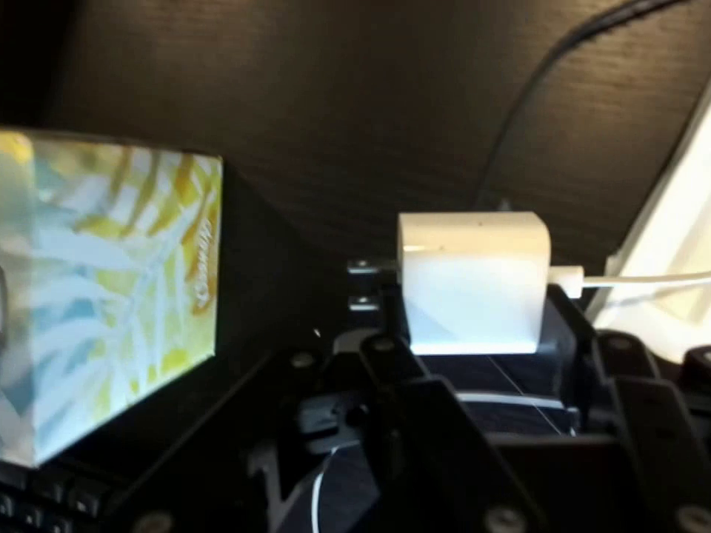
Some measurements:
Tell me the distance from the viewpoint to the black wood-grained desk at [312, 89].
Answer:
28.3 cm
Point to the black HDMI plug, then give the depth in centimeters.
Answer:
not found
